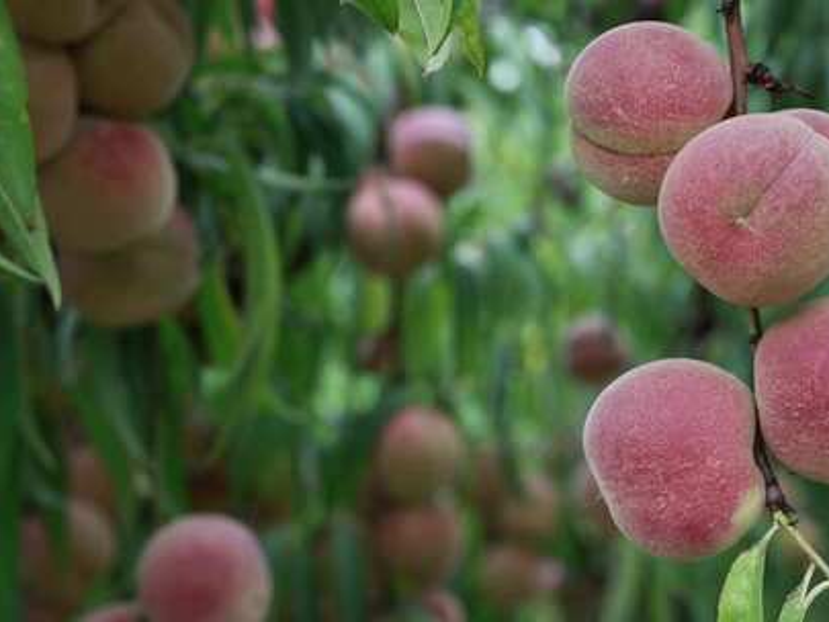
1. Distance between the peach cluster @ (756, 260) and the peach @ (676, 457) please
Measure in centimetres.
7.4
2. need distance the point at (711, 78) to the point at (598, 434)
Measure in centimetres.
13.9
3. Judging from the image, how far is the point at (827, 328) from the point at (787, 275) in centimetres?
2.4
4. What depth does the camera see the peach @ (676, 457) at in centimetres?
98.9
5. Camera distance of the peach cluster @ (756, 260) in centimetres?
99.1
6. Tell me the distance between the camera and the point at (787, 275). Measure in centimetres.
99.3
